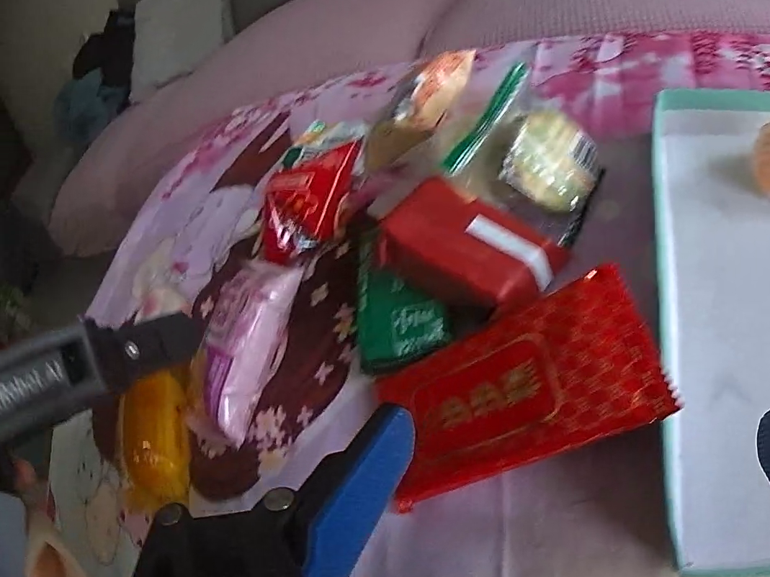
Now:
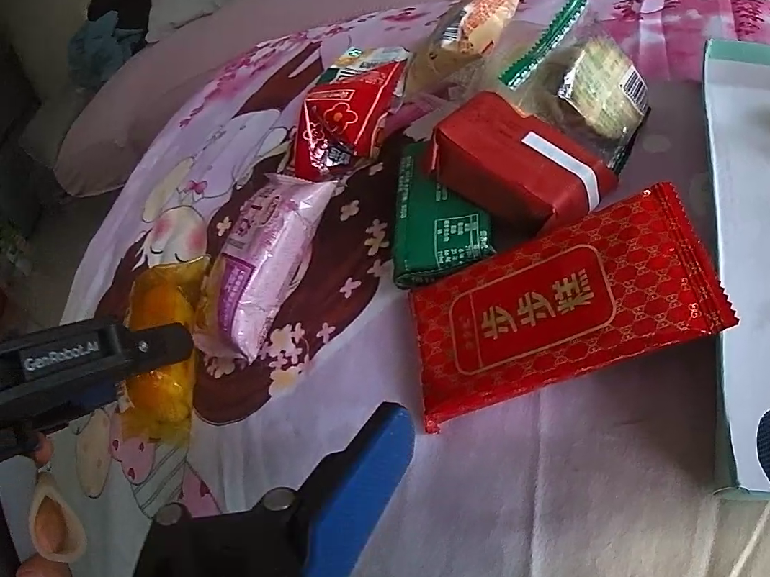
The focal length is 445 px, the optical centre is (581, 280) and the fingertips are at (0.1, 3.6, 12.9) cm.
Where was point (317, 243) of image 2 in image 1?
[291, 328]
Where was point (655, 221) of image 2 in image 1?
[597, 306]
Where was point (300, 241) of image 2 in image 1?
[275, 328]
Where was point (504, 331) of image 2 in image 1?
[460, 421]
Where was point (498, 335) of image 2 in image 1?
[455, 425]
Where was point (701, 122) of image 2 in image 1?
[648, 189]
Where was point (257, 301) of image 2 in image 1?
[239, 389]
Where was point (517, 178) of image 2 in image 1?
[462, 270]
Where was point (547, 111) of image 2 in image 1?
[493, 192]
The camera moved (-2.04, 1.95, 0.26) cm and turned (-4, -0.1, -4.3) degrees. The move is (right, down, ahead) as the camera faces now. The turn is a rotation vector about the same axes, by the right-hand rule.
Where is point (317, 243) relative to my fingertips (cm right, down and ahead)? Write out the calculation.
Match in image 1: (291, 328)
Lens distortion: too large to triangulate
Depth: about 20.6 cm
Right of the camera: about -14.1 cm
Down from the camera: about -2.0 cm
From the fingertips = (right, down, depth) - fingertips = (-14.1, -2.0, 20.6) - (0.1, 3.6, 12.9) = (-14.2, -5.6, 7.7) cm
If I closed now, would that point be between the fingertips? no
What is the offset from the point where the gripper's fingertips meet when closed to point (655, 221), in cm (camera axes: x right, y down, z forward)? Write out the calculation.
Match in image 1: (597, 306)
Lens distortion: small
Corrected for the turn = (597, 306) rotated by (4, 0.1, 4.3) degrees = (597, 276)
Disparity in x = 597 - 655 = -58 px
Pixels from centre = 597 - 581 = 16 px
Depth = (focal length * move right - pixels from centre * move ahead) / disparity = (445 * (-2.04) - 16 * 0.26) / (-58) = (-907.8 - 4.16) / (-58) = -911.96 / (-58) = 15.7 cm
Right of the camera = (x - centre x) * depth / focal length = (655 - 581) * 15.7 / 445 = 2.6 cm
Down from the camera = (y - centre y) * depth / focal length = (221 - 280) * 15.7 / 445 = -2.1 cm
From the fingertips = (right, down, depth) - fingertips = (2.6, -2.1, 15.7) - (0.1, 3.6, 12.9) = (2.5, -5.7, 2.8) cm
If I closed now, would that point be between the fingertips? no
